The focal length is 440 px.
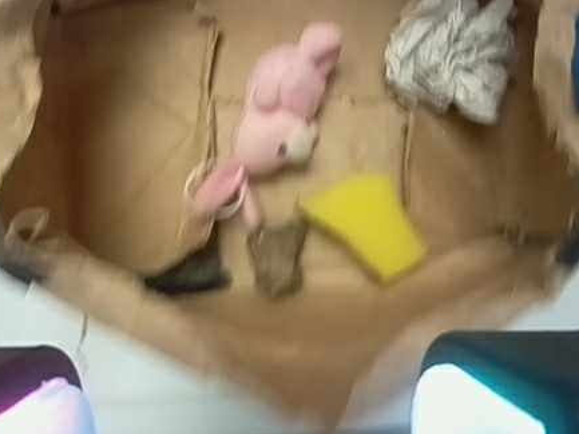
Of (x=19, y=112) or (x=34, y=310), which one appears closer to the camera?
(x=19, y=112)

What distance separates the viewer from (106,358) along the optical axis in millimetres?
237

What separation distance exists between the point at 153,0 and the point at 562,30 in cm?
20.2

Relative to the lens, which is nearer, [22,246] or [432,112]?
[22,246]

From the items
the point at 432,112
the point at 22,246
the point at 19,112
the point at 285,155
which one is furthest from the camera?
the point at 432,112

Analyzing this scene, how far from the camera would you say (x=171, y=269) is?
0.755 ft

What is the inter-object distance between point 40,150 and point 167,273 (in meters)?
0.099

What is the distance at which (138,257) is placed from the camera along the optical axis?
0.232 m

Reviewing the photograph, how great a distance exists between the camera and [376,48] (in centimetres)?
25.0

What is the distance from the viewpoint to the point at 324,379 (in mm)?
139

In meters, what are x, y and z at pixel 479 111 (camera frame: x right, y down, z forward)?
(0.091, -0.051, 0.217)

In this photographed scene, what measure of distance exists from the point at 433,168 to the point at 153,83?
162 mm

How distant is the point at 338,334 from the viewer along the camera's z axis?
0.191m

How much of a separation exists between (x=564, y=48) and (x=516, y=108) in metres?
0.085

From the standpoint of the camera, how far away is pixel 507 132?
0.248 metres

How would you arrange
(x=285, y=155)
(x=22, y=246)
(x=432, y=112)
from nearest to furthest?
(x=22, y=246)
(x=285, y=155)
(x=432, y=112)

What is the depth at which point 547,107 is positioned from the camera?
157mm

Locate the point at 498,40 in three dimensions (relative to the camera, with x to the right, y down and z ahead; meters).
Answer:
(0.103, -0.086, 0.220)

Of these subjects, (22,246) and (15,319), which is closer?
(22,246)

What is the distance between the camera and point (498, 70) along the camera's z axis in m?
0.215

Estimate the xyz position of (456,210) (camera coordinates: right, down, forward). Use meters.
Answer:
(0.090, -0.004, 0.244)

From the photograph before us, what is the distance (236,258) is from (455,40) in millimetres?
156

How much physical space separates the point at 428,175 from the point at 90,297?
0.186 m
